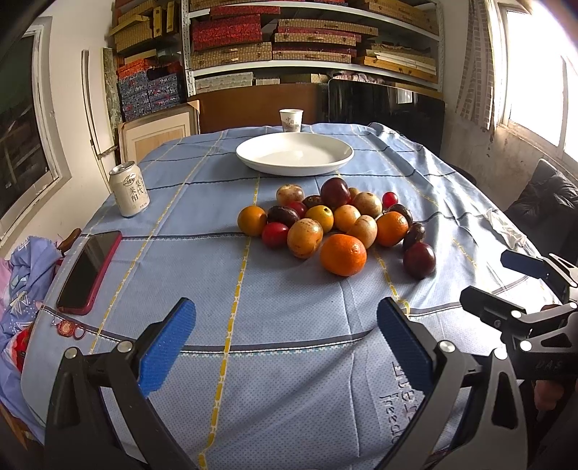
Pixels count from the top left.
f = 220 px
From where the camera is, is the spot at pixel (156, 77) the more distant one compared to the spot at pixel (148, 329)? Reply YES or NO.
YES
Tell me the distance from the camera to the spot at pixel (152, 118). In cm, please. Roughly is fine.
116 cm.
how far is the spot at pixel (156, 77) from the spot at pixel (148, 329) in real life
In cm, please. Roughly is fine.
The distance is about 184 cm.
Which one's further back, the spot at pixel (288, 170) or the spot at pixel (409, 87)?
That would be the spot at pixel (409, 87).
What is the distance between the camera and the spot at pixel (145, 256)? In cm, please. Roughly is fine.
Somewhere near 26 cm.
At what distance from the camera does the spot at pixel (129, 198) appear? In cm, please. Roughly is fine.
Its depth is about 31 cm.
Distance from the spot at pixel (152, 118) to the spot at pixel (409, 87)? In cm, please. Roughly is fine.
I get 184 cm.
